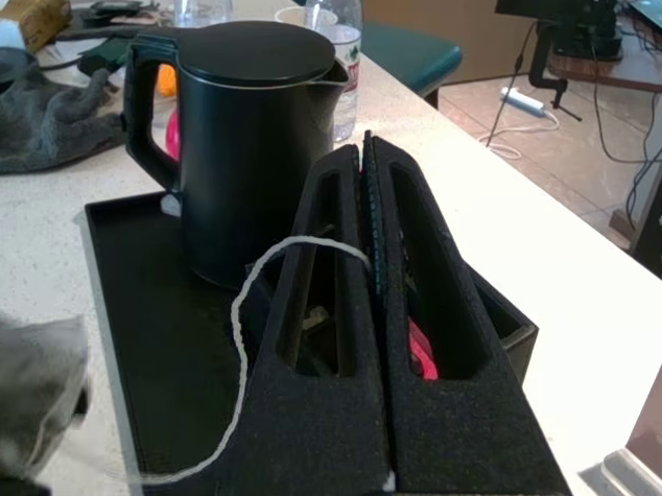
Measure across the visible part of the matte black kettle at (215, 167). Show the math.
True span ≈ 20.8 cm
Edge pixels: (192, 267), (250, 20)
Span in the image = √((250 − 192)² + (267 − 20)²) = 254 px
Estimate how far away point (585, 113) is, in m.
2.54
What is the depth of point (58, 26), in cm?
102.7
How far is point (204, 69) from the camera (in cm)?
48.3
